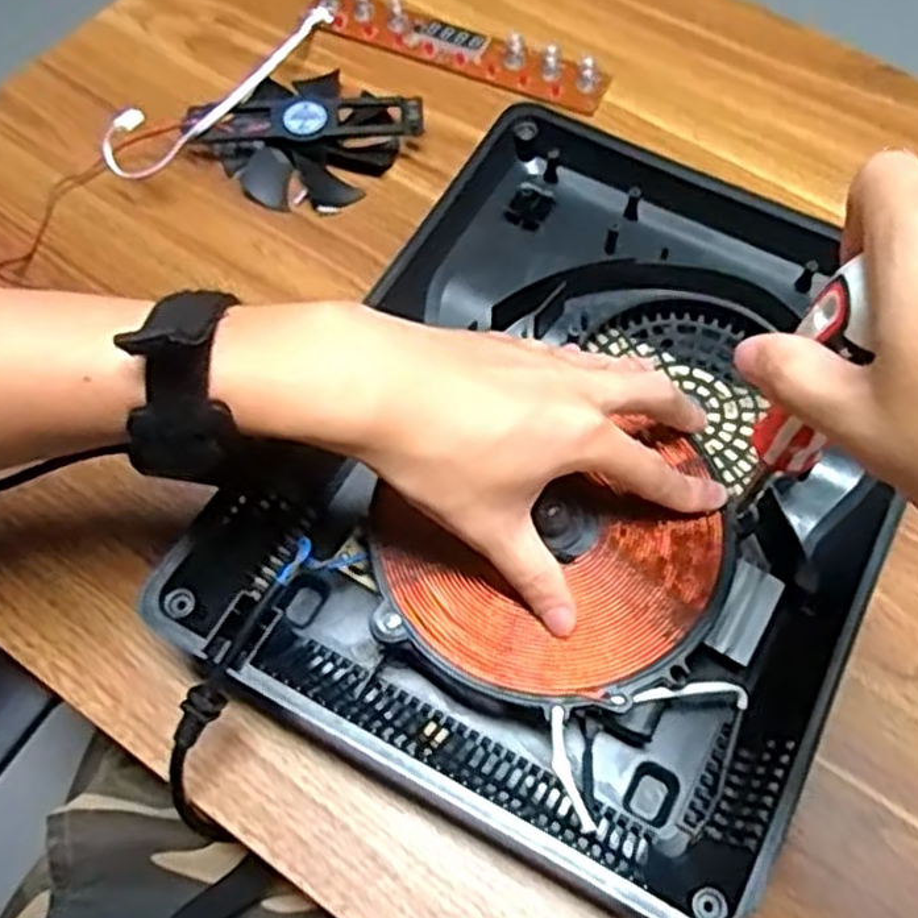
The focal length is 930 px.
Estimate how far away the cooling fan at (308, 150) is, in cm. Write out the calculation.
Endpoints: (199, 136), (420, 134)
Physical size ~ 13.5 cm
Size in the image = sqrt((420 - 199)**2 + (136 - 134)**2) = 221 px
Depth = focal length * physical size / size in the image = 930 * 13.5 / 221 = 56.8 cm
